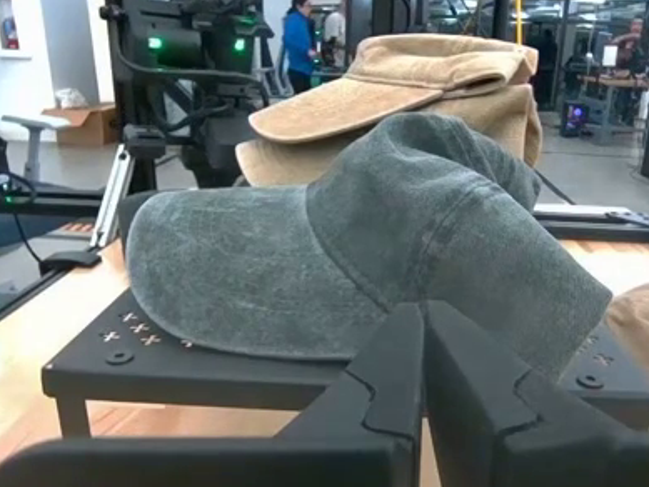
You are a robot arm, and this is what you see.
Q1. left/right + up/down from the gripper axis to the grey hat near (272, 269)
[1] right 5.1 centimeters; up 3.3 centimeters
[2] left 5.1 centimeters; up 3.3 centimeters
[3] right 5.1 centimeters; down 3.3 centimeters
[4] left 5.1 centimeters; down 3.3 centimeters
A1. 4

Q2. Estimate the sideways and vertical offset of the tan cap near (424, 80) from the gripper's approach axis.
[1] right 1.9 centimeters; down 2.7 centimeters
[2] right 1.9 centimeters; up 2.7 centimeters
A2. 2

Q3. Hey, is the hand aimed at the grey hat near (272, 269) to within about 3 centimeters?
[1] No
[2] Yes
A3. 1

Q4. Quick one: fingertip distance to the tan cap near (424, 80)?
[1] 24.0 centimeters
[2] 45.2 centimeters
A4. 1

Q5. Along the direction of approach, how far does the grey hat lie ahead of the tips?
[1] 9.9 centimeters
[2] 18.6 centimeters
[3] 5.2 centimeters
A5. 1

